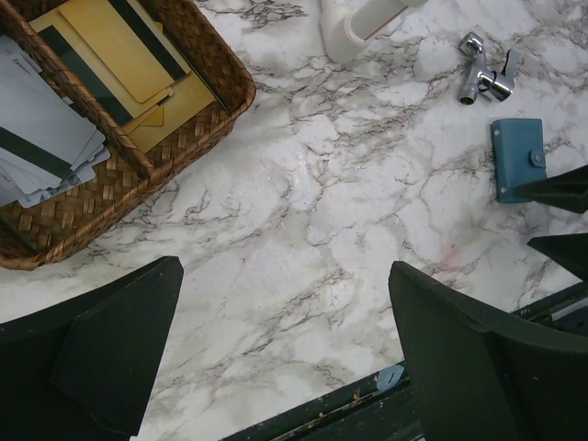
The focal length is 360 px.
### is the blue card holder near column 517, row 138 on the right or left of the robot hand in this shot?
Right

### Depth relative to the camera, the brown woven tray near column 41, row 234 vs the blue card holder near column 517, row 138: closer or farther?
Closer

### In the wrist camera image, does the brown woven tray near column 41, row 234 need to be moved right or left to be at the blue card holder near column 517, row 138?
Right

